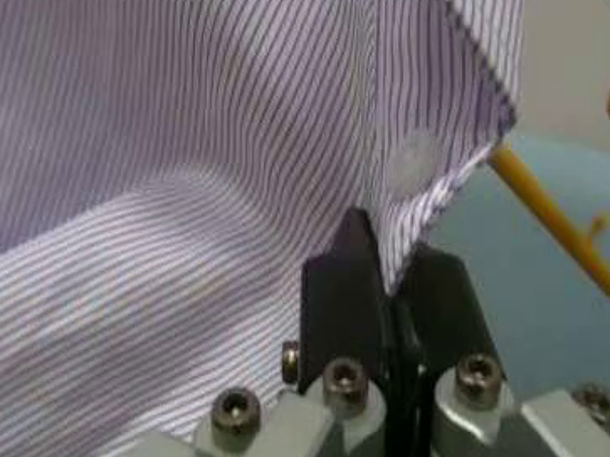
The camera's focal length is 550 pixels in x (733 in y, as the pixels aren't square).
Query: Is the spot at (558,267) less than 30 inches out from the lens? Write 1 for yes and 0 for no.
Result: 1
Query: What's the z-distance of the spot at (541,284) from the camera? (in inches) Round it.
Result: 26 inches.
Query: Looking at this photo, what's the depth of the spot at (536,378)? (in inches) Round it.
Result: 26 inches.
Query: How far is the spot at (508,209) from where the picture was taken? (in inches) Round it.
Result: 25 inches.
